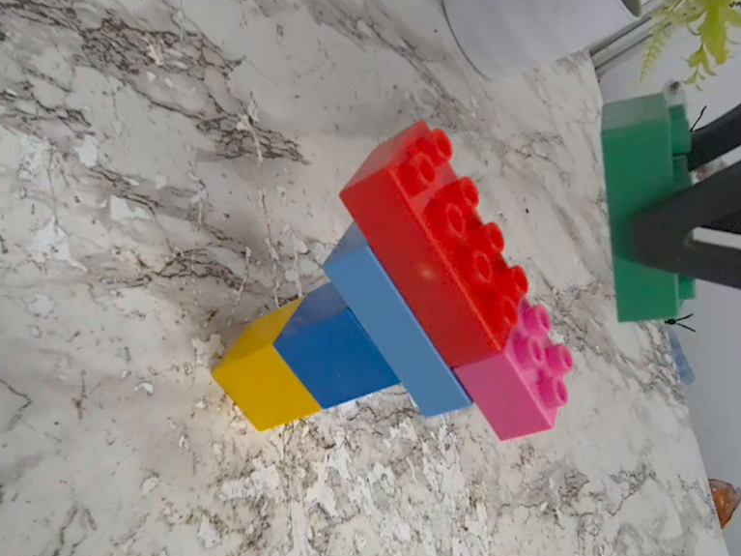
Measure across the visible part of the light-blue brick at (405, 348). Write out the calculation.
Actual size: about 6.7 cm
Edge pixels: (337, 244), (448, 412)
Size in pixels = sqrt((448 - 337)^2 + (412 - 244)^2) = 201 px
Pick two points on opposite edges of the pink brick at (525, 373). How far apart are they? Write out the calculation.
Actual size: about 3.4 cm
Edge pixels: (478, 407), (564, 347)
Size in pixels = sqrt((564 - 478)^2 + (407 - 347)^2) = 105 px
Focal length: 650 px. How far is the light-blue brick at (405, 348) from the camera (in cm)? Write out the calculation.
Distance = focal length * actual size / size in pixels = 650 * 6.7 / 201 = 21.7 cm
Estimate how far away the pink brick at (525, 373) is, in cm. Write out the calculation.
Distance = focal length * actual size / size in pixels = 650 * 3.4 / 105 = 21.0 cm
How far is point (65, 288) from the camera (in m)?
0.229
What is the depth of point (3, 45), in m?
0.238
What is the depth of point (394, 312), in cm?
20.5
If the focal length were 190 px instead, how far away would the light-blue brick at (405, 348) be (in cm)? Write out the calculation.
Distance = focal length * actual size / size in pixels = 190 * 6.7 / 201 = 6.3 cm
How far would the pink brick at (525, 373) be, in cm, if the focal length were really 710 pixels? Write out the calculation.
Distance = focal length * actual size / size in pixels = 710 * 3.4 / 105 = 23.0 cm
